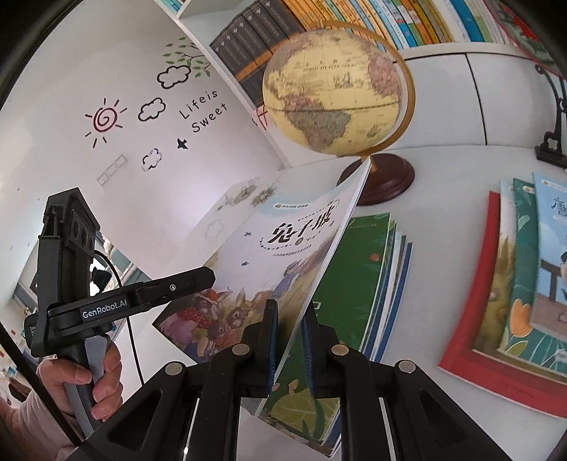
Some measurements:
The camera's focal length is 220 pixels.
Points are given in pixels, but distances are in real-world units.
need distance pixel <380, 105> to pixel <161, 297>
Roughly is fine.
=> Approx. 27 cm.
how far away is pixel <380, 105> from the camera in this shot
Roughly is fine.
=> Approx. 18 cm.
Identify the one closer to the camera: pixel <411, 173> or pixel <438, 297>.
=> Pixel <438, 297>.
